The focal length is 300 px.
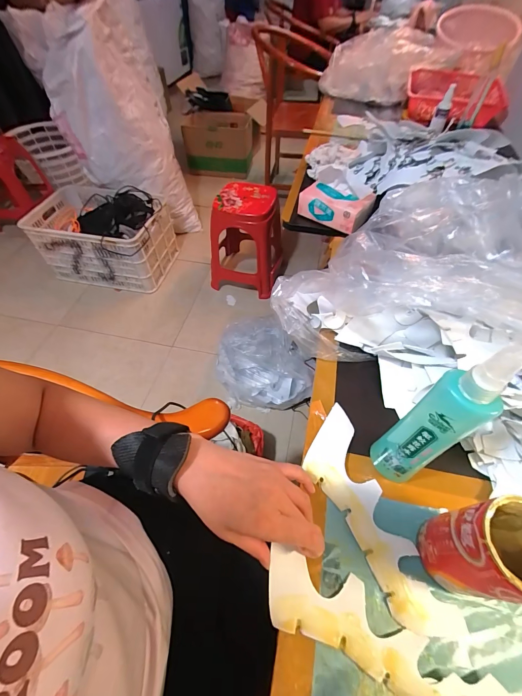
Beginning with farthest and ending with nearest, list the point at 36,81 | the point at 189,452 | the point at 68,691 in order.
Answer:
the point at 36,81, the point at 189,452, the point at 68,691

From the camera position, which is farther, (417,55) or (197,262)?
(197,262)

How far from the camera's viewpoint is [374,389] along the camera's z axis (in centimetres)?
45.4

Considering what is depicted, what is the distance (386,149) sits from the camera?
0.612m

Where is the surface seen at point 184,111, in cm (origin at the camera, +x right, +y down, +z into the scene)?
(-47.2, -145.6, 183.7)

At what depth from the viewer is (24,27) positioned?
51.10 inches

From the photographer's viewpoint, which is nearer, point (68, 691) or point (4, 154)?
point (68, 691)

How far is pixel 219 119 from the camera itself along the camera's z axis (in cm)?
182.3

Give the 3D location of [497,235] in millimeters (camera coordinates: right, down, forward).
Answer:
(345, -164, 436)

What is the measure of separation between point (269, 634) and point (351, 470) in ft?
0.976

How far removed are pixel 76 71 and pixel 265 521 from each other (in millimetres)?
1499

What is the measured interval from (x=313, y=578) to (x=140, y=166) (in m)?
1.655

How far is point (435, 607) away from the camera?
0.886ft

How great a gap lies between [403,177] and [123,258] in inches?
45.61

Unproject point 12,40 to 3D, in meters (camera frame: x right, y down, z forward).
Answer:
(-1.206, -1.494, 1.451)

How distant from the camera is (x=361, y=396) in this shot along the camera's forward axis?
0.456 meters

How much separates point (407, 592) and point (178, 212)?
1907 mm

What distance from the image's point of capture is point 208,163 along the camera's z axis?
2099 mm

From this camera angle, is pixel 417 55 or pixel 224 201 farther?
pixel 224 201

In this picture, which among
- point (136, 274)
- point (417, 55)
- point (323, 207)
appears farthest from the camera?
point (136, 274)

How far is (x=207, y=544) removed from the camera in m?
0.495

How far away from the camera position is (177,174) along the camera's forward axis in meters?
1.635

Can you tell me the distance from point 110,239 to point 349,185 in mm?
1094
